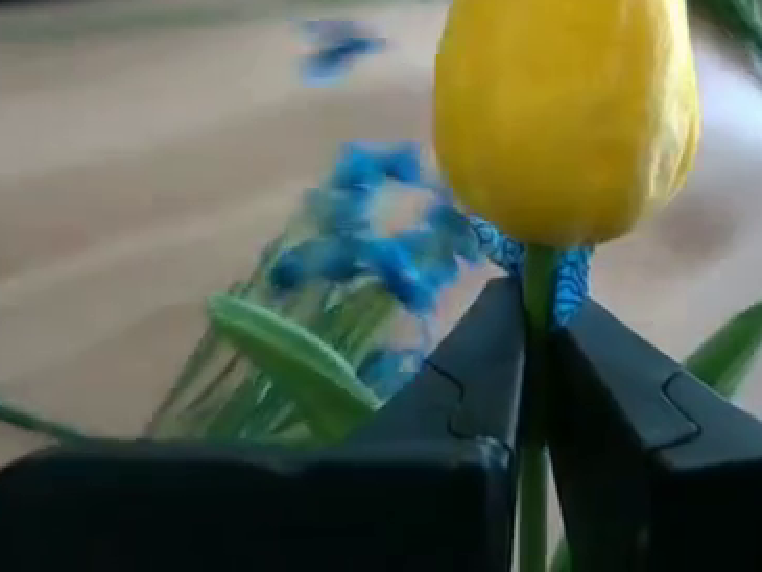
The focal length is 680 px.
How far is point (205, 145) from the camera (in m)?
0.346
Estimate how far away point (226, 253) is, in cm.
32.3
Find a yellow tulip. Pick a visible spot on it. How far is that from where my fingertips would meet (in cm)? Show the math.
Where the fingertips would meet: pixel (521, 321), depth ≈ 11.0 cm
Yellow tulip: pixel (568, 38), depth ≈ 8.0 cm
Ahead = object depth − fingertip depth = 8.0 − 11.0 = -3.0 cm
Right of the fingertips ≈ 0.3 cm
Down from the fingertips ≈ -3.9 cm
Total distance = √(ahead² + right² + down²) = √((-3.0)² + 0.3² + (-3.9)²) = 4.9 cm
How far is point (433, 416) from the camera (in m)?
0.065
